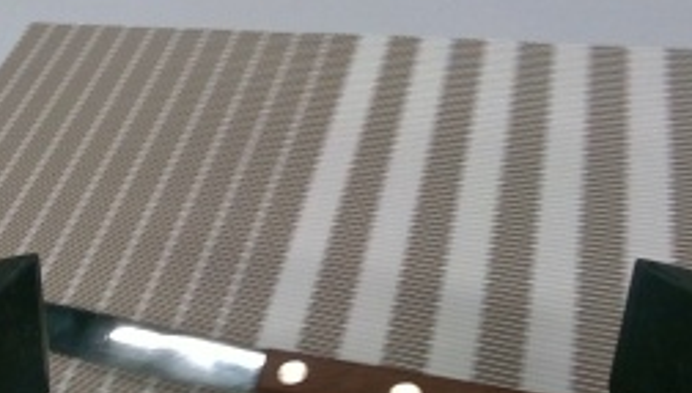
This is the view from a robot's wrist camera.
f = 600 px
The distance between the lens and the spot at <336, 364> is 0.151 meters.
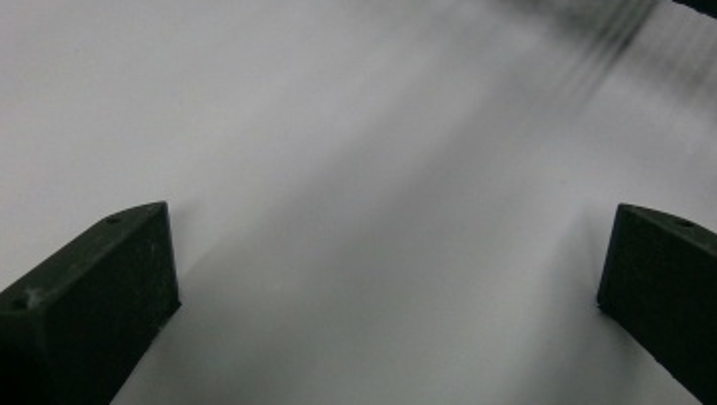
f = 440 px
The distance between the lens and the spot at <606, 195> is 0.147 meters.
